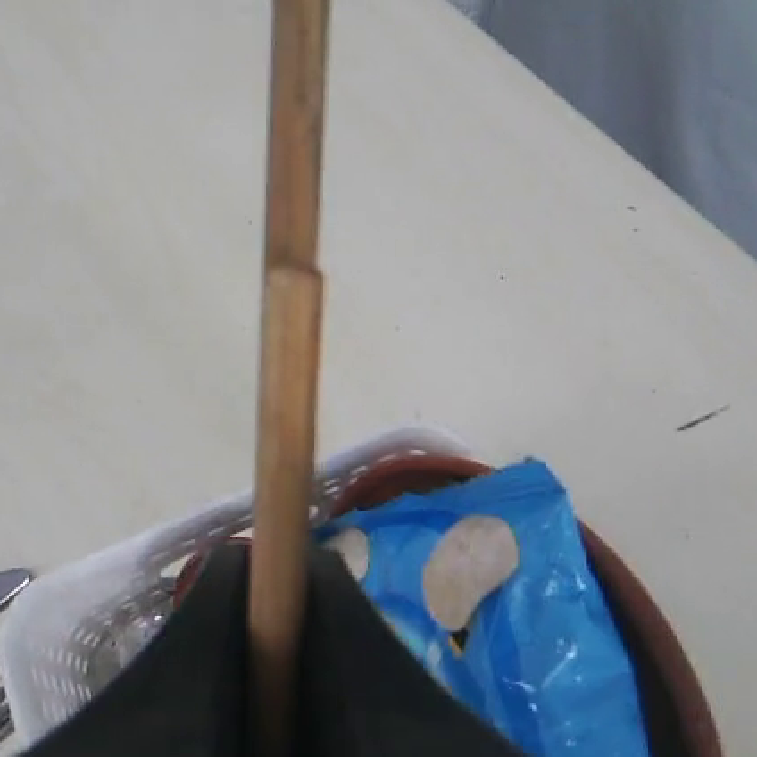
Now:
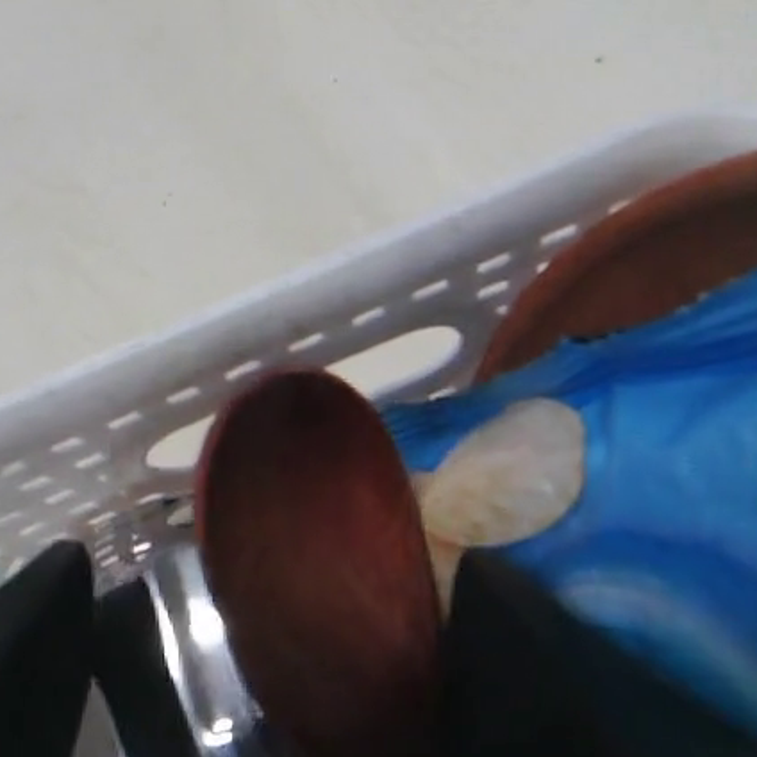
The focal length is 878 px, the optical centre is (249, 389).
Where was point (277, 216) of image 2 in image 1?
[212, 414]
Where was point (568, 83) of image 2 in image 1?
[378, 343]
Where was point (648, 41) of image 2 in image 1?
[421, 322]
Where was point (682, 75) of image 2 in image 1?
[439, 343]
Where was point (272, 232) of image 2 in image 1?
[209, 424]
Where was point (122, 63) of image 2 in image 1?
[110, 309]
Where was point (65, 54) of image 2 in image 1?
[71, 300]
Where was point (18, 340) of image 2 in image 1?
[48, 489]
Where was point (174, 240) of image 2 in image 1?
[148, 427]
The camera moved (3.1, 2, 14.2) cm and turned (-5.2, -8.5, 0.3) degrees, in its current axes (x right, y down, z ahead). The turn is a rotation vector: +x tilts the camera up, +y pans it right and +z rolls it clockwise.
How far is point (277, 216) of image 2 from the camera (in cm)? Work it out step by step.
Match in image 1: (212, 414)
Lens distortion: small
Without the rotation = (212, 414) rotated by (5.2, 8.5, -0.3) degrees = (343, 334)
Parallax in y = 334 - 216 = 118 px
Pixels from centre = 334 - 389 = -55 px
Depth = (focal length · move down - pixels from centre · move ahead) / parallax = (878 · 2 - (-55) · 14.2) / 118 = (1756 - (-781)) / 118 = 2537 / 118 = 21.5 cm
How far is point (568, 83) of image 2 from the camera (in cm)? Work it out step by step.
Match in image 1: (378, 343)
Lens distortion: small
Without the rotation = (378, 343) rotated by (5.2, 8.5, -0.3) degrees = (517, 258)
Parallax in y = 258 - 83 = 175 px
Pixels from centre = 258 - 389 = -131 px
Depth = (focal length · move down - pixels from centre · move ahead) / parallax = (878 · 2 - (-131) · 14.2) / 175 = (1756 - (-1860.2)) / 175 = 3616.2 / 175 = 20.7 cm
